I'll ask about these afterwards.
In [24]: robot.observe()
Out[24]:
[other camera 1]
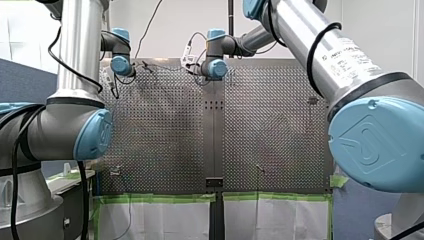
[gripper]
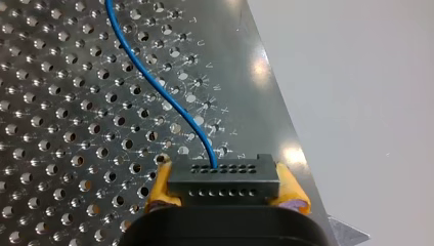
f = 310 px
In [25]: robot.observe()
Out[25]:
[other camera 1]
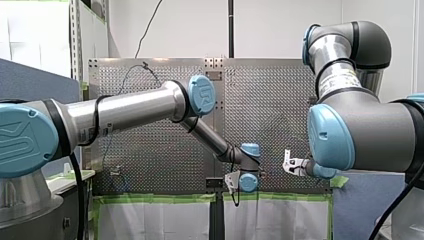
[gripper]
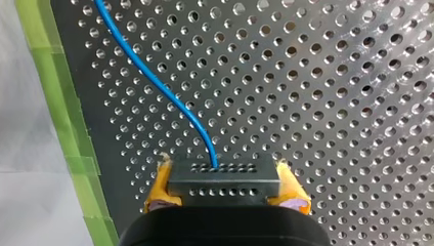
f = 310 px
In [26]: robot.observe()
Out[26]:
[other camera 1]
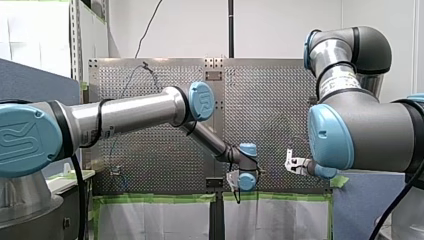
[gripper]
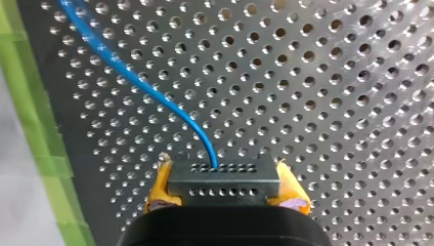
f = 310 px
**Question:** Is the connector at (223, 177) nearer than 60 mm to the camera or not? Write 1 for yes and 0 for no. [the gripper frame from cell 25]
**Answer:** 0

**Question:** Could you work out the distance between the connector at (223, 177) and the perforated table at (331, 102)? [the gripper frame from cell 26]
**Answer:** Approximately 175 mm.

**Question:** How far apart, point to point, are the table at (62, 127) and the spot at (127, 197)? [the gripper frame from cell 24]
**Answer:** Approximately 75 mm.

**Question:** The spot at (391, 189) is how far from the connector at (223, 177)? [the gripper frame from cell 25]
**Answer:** Approximately 252 mm.

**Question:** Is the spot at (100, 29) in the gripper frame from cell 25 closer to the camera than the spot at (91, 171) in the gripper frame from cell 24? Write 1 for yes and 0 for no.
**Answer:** 0

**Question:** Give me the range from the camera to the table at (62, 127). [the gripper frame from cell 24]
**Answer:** Approximately 244 mm.

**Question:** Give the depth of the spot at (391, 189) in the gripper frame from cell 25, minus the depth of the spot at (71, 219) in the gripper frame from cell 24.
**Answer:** 61 mm.

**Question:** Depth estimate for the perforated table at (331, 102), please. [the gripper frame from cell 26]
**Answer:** Approximately 256 mm.

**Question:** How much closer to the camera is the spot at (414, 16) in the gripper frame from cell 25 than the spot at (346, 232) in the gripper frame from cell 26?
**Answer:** 69 mm.

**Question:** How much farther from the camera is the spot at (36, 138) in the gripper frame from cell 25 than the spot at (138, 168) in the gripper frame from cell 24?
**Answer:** 129 mm.

